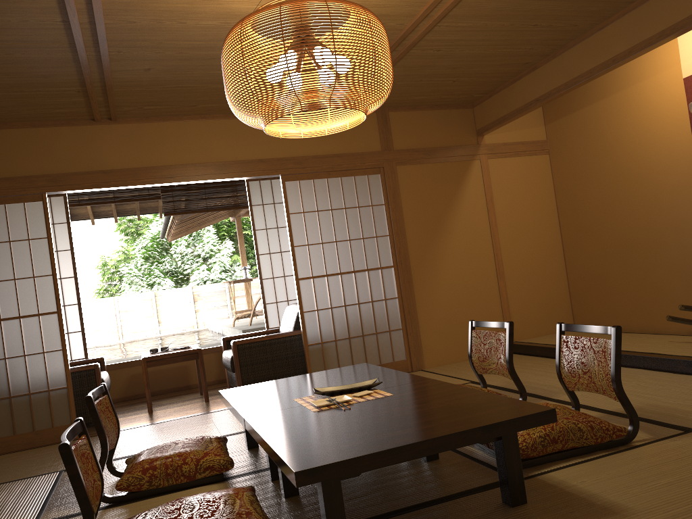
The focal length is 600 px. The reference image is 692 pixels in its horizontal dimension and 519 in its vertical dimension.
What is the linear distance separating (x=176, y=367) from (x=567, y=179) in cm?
456

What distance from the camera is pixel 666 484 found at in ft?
7.39

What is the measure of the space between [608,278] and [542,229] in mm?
836

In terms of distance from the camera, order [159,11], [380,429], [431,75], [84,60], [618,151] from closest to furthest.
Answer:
[380,429] → [159,11] → [84,60] → [431,75] → [618,151]

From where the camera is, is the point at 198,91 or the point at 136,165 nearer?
the point at 198,91

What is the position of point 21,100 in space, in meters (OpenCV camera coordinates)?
(-2.28, -1.20, 4.21)

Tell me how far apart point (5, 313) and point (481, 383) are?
20.0 feet

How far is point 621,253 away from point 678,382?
77.6 inches

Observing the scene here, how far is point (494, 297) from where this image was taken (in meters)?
5.92

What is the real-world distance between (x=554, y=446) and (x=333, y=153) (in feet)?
11.6

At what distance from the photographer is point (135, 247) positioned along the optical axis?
687 inches

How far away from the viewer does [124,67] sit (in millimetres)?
3899

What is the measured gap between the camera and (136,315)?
1217cm

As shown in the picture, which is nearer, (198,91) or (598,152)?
(198,91)

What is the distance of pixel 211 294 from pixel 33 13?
987 centimetres

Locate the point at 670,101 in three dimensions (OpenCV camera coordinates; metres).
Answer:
(2.59, -1.36, 4.80)

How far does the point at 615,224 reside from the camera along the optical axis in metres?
5.51

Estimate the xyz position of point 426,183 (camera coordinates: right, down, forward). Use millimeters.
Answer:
(770, -846, 5759)

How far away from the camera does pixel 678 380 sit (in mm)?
3838

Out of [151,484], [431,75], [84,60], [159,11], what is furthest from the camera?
[431,75]

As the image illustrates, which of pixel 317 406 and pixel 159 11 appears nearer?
pixel 317 406

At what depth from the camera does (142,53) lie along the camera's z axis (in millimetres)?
3713

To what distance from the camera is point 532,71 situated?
16.6 ft
